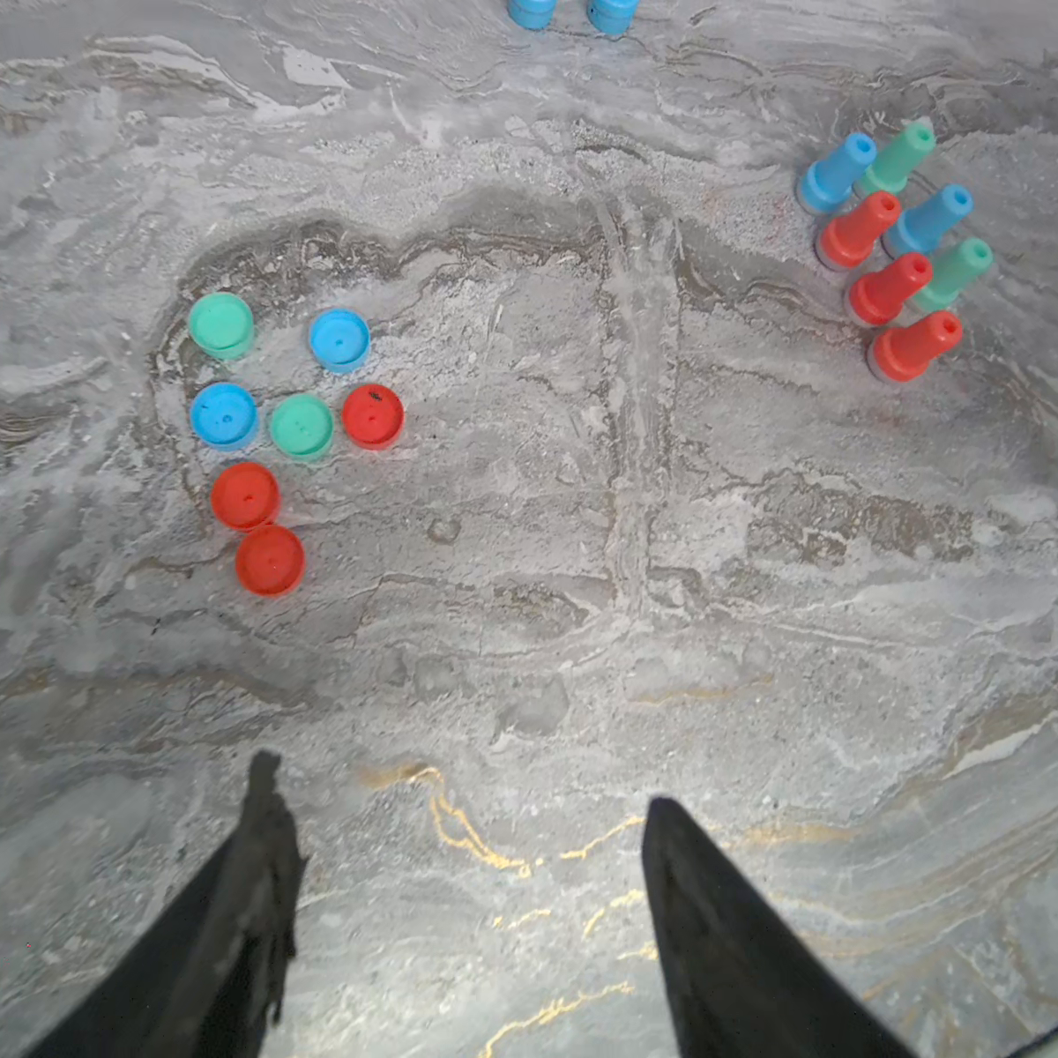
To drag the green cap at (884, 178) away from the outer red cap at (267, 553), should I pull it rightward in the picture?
yes
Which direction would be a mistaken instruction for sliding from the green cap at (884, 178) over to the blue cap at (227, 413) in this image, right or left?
right
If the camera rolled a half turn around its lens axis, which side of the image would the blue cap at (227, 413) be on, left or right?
right
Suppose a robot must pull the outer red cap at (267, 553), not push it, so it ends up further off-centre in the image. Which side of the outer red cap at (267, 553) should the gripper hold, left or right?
left
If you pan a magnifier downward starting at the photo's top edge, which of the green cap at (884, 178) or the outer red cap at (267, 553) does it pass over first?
the green cap
